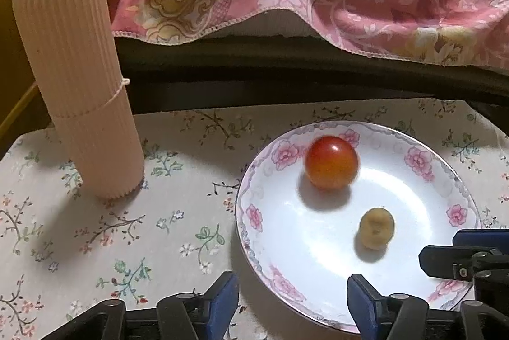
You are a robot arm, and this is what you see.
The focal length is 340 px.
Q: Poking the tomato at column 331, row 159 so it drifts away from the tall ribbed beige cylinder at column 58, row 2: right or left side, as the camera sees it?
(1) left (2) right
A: 1
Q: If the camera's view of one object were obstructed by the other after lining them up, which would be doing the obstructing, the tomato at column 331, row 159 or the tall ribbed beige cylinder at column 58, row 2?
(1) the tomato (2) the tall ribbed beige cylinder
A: 2
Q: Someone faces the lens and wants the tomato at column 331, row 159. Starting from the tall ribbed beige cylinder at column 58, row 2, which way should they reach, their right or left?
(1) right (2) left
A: 2
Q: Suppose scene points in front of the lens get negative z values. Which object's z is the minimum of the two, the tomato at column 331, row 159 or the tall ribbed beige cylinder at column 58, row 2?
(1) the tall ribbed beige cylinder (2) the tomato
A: 2
